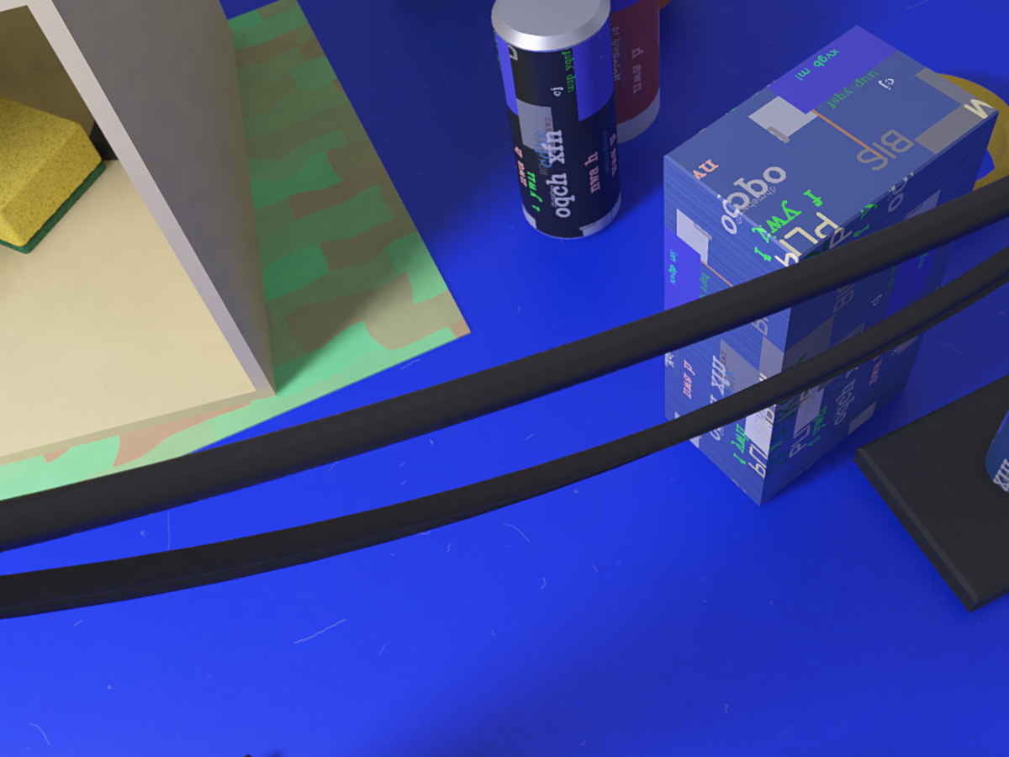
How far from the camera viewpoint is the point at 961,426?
47.4cm

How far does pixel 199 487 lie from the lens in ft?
0.709

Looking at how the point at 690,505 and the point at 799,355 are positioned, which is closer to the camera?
the point at 799,355

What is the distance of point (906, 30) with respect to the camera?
2.075ft

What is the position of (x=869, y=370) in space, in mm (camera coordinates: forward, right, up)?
(452, 152, 3)

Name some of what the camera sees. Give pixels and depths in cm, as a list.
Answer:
- box (798, 202): 34.9 cm

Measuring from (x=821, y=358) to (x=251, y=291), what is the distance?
33.3 centimetres

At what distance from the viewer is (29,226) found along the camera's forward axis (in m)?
0.603

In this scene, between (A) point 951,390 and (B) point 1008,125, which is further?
(B) point 1008,125

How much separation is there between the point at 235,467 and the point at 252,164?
0.454 m

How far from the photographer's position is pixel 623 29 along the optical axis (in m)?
0.549

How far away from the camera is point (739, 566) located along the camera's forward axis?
0.468 metres

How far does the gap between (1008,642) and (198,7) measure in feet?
1.693

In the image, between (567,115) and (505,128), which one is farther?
(505,128)

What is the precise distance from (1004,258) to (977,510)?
0.184 metres

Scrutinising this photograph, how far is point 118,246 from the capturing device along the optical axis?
0.605 metres

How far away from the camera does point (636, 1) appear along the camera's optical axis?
539 millimetres

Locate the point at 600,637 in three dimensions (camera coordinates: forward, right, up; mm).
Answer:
(458, 41, -110)
